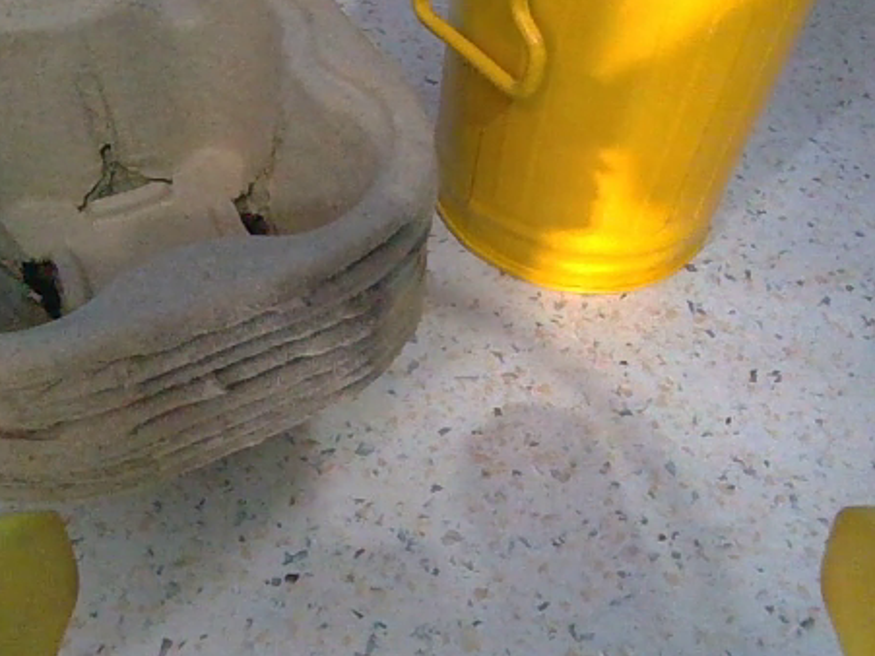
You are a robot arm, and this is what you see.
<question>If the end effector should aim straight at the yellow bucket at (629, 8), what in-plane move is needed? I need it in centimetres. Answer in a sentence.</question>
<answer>The alignment correction needed for the yellow bucket in the gripper frame is 3.7 cm right and 5.1 cm up.</answer>
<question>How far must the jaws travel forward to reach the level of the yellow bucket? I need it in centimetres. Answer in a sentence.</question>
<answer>Along the gripper's pointing direction, the yellow bucket lies ahead of the fingertips by 9.3 cm.</answer>
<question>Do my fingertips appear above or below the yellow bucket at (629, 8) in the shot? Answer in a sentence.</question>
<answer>The fingertips appear below the yellow bucket at (629, 8) in the shot.</answer>
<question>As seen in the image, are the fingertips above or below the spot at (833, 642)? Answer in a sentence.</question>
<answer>The fingertips appear above the spot at (833, 642) in the image.</answer>
